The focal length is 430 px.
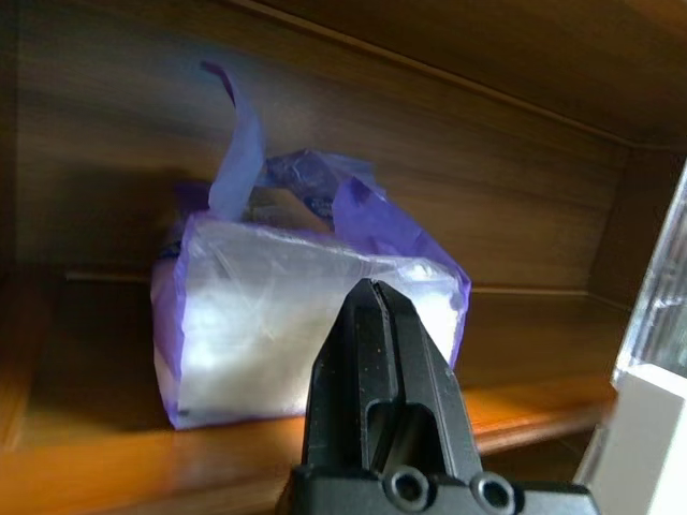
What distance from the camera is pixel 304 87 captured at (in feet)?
0.996

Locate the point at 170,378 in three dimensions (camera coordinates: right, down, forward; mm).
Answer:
(-46, 31, 111)

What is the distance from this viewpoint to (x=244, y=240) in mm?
114

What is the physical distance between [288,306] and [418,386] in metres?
0.053

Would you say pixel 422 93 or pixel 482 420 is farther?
pixel 422 93

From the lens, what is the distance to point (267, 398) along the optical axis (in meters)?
0.119

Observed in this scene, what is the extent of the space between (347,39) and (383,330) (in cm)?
28.0

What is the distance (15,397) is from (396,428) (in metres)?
0.127

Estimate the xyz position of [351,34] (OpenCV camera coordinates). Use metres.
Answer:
(0.006, -0.156, 0.292)

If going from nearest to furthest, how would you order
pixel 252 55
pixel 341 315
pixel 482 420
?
pixel 341 315 < pixel 482 420 < pixel 252 55

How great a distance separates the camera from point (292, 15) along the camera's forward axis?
0.279 metres

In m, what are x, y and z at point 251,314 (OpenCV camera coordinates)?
(-0.024, 0.015, 0.112)

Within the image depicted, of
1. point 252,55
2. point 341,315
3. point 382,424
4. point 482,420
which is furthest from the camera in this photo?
point 252,55

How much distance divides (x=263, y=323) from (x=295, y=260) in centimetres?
1.9

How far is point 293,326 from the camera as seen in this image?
0.118 meters

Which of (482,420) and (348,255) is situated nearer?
(348,255)

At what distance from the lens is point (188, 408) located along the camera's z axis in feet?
0.368

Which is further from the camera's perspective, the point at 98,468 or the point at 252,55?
the point at 252,55

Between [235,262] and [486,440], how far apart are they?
0.440 ft

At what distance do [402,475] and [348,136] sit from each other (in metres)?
0.304

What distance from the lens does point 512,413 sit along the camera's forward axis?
192mm

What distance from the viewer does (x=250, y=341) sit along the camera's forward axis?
113 millimetres

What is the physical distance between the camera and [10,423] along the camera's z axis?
12.2 centimetres
